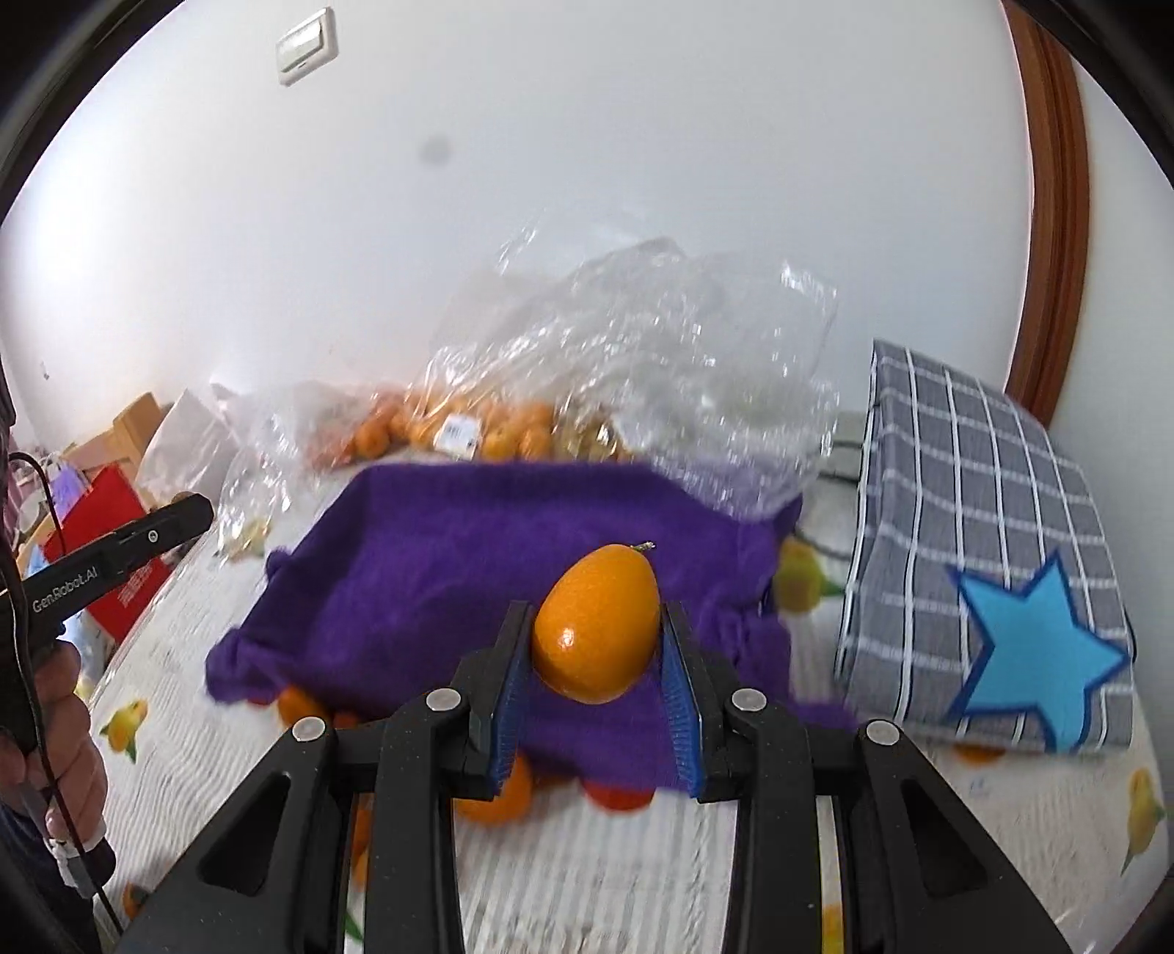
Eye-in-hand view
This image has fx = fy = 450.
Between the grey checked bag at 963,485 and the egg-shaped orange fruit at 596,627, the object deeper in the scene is the grey checked bag.
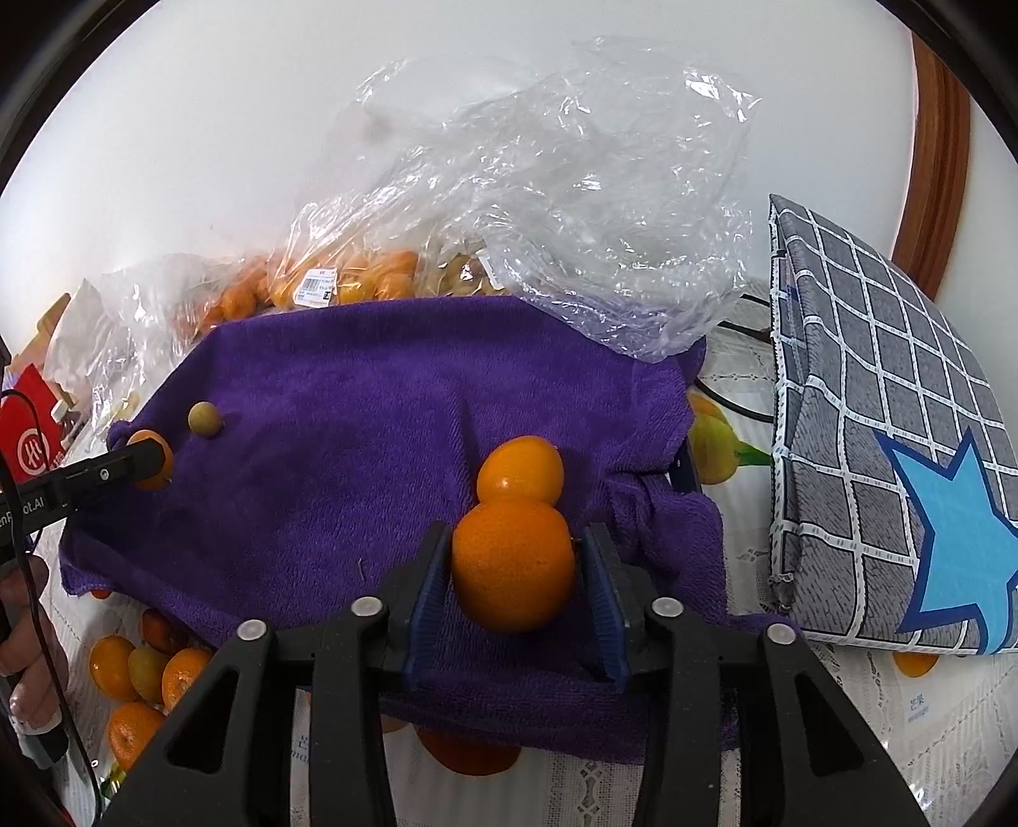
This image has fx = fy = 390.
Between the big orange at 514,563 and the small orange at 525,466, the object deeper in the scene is the small orange.
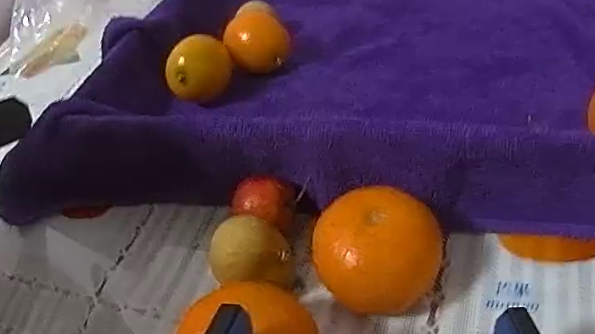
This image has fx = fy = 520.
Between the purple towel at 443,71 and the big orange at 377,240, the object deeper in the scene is the purple towel.
